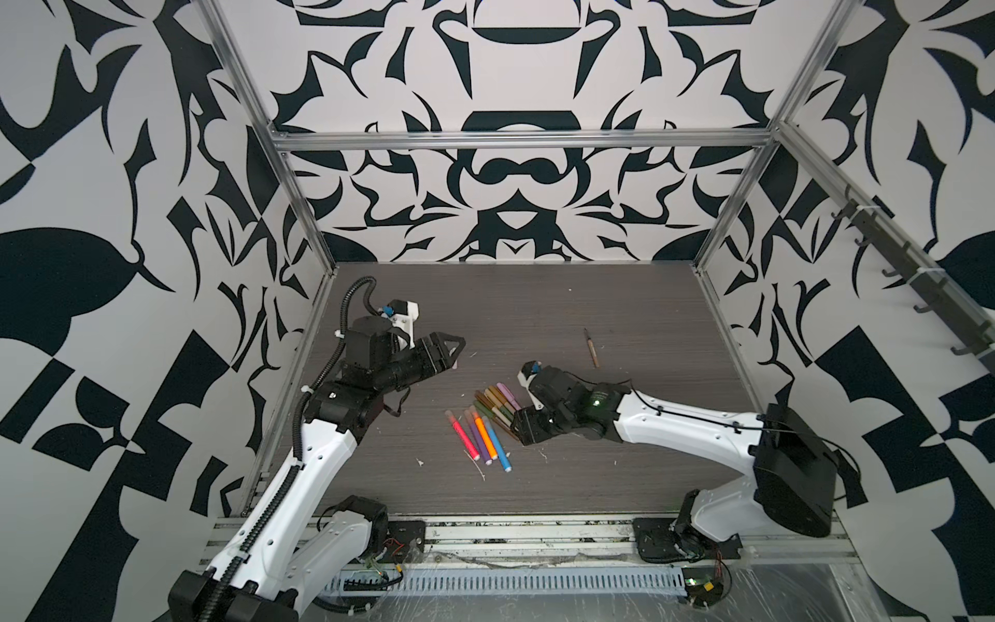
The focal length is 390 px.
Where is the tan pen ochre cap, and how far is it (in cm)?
(592, 347), 103.0 cm
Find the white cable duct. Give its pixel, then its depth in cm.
(506, 580), 71.3 cm
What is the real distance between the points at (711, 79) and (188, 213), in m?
1.09
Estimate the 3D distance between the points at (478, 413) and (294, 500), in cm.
50.9
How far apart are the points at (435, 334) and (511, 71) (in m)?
0.60
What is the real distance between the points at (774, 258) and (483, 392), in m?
0.79
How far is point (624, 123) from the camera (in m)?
0.94
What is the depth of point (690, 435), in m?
0.50
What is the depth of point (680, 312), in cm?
112.7
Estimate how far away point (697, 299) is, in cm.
118.7
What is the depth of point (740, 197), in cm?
106.1
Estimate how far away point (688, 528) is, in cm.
65.2
